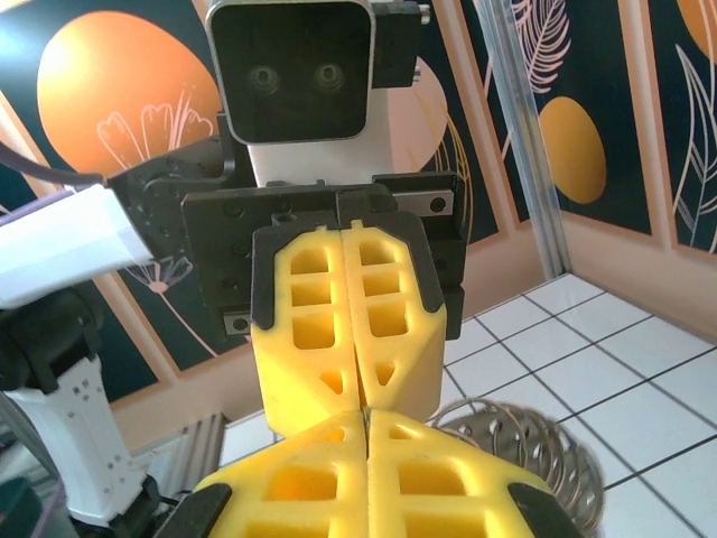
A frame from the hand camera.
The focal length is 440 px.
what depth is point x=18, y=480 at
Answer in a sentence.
The distance between the lens and point x=18, y=480 is 76.1 centimeters.
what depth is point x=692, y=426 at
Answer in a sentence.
The distance between the lens and point x=692, y=426 is 46.7 centimeters.
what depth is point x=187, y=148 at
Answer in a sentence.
The distance between the lens and point x=187, y=148 is 26.2 centimeters.
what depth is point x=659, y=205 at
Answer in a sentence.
The distance between the lens and point x=659, y=205 is 57.7 centimeters.
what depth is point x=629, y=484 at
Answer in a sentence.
The distance between the lens and point x=629, y=484 is 43.9 centimeters.
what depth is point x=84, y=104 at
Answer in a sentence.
The distance between the lens and point x=84, y=104 is 66.1 centimeters.
